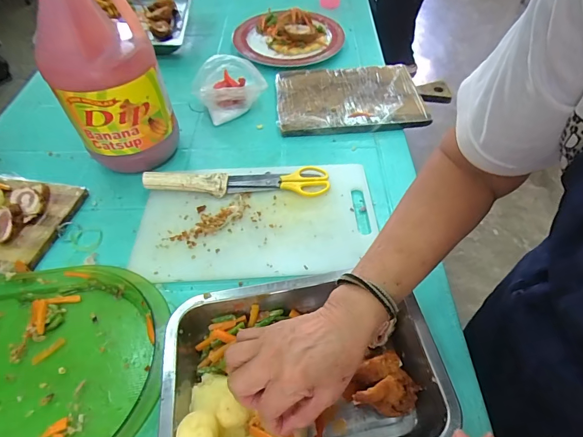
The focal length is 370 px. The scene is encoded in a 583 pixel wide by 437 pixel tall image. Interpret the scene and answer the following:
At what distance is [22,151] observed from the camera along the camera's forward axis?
2.154 ft

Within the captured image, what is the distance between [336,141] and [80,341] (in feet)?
1.55

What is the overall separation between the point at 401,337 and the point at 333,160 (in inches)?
12.55

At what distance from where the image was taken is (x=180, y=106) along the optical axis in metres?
0.71

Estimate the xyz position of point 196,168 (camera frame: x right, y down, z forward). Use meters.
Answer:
(-0.152, -0.080, 0.604)

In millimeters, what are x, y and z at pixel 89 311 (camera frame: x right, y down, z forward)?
(-238, 110, 440)

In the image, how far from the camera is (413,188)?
360mm

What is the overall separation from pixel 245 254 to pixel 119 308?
0.531 ft

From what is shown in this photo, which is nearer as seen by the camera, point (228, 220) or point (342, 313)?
point (342, 313)

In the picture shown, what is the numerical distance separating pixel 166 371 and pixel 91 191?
347mm

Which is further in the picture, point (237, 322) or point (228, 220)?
point (228, 220)

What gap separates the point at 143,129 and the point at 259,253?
25.2 centimetres

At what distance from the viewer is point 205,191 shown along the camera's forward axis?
0.55 meters

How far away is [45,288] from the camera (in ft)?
1.51

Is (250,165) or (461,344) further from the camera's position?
(250,165)

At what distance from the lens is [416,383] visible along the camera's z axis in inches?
13.73

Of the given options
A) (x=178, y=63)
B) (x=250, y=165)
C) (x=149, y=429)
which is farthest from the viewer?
(x=178, y=63)

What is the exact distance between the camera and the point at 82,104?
1.615 ft

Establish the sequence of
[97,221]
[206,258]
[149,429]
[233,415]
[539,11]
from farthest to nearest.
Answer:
[97,221] → [206,258] → [149,429] → [233,415] → [539,11]

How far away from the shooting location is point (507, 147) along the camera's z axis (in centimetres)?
28.8

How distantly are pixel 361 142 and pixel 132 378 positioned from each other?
1.593 ft

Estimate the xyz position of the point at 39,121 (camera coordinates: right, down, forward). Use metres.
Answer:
(-0.451, -0.173, 0.687)

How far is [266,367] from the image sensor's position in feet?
0.94
